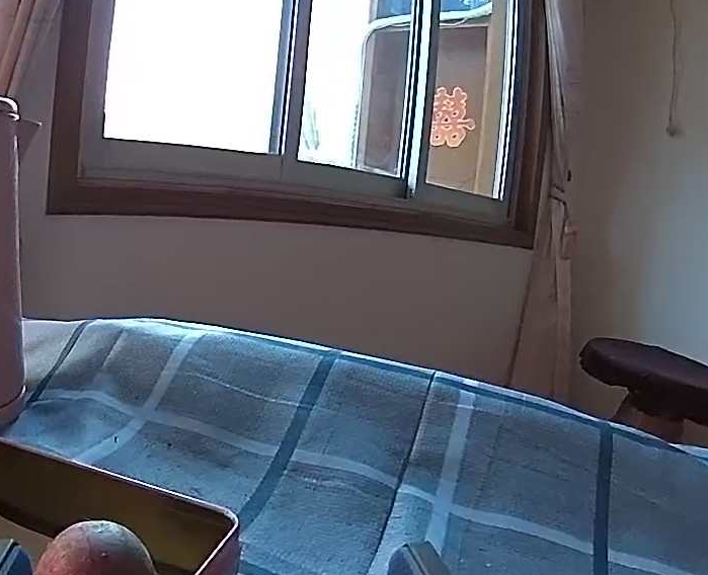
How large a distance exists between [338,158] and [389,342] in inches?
22.44

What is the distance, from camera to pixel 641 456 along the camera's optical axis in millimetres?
386

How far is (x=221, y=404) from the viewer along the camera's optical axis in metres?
0.407

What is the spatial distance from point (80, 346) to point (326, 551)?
275mm

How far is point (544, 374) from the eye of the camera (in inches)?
93.90

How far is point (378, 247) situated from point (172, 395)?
4.554 ft

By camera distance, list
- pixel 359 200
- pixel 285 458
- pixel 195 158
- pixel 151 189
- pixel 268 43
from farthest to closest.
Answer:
pixel 359 200 → pixel 268 43 → pixel 195 158 → pixel 151 189 → pixel 285 458

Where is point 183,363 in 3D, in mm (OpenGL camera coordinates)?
(-123, -55, -436)

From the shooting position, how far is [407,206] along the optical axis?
1.896 meters

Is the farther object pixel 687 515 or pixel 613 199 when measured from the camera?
pixel 613 199

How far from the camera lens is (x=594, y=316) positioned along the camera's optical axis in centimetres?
251.8

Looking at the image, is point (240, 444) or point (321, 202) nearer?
point (240, 444)

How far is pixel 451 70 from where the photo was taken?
82.17 inches

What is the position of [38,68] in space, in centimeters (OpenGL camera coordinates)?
(-55.5, 43.3, -100.5)

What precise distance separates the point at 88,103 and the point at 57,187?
0.603ft

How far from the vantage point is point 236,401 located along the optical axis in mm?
411

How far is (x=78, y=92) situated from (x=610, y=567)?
3.741 ft

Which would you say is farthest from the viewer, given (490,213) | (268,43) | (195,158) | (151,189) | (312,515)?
(490,213)

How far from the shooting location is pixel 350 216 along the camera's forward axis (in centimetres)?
166.5

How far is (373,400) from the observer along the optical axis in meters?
0.419

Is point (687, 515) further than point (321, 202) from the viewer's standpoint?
No

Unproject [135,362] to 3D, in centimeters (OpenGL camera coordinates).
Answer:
(-16.2, -5.5, -43.9)

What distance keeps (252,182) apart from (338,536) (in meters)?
1.251
